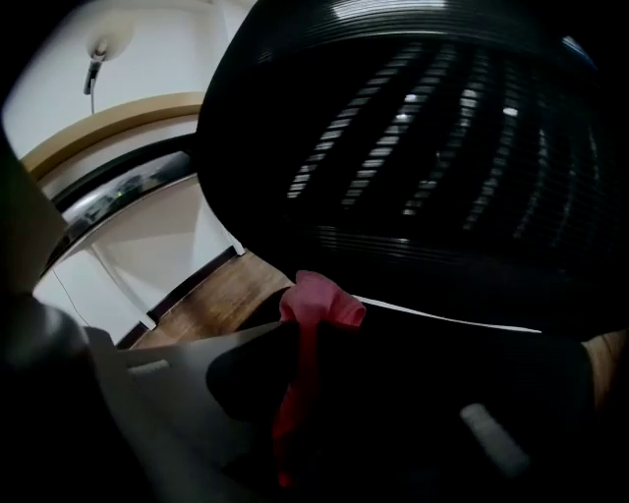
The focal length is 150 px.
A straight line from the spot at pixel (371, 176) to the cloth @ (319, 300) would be 9.4 centimeters long.
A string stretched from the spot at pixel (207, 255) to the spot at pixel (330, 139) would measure 134.1 centimeters.
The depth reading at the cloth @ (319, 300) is 11.6 centimeters.
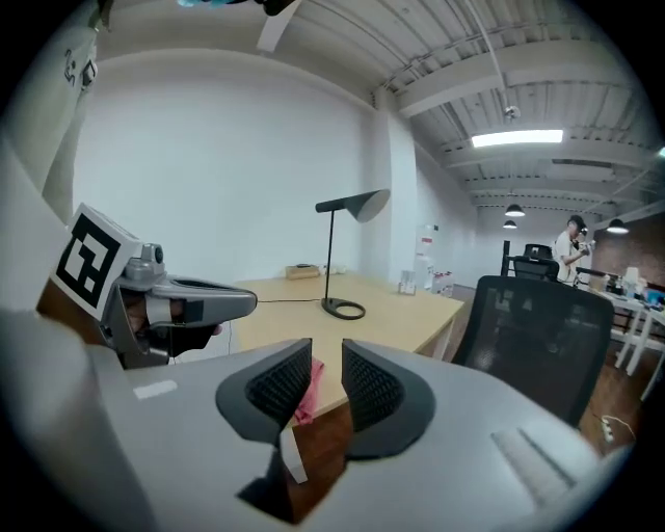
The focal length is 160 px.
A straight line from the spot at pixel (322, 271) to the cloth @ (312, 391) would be 102.5 centimeters long.
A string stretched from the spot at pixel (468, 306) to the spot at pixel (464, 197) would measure 302.4 centimeters.
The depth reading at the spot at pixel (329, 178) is 130.0 centimeters.
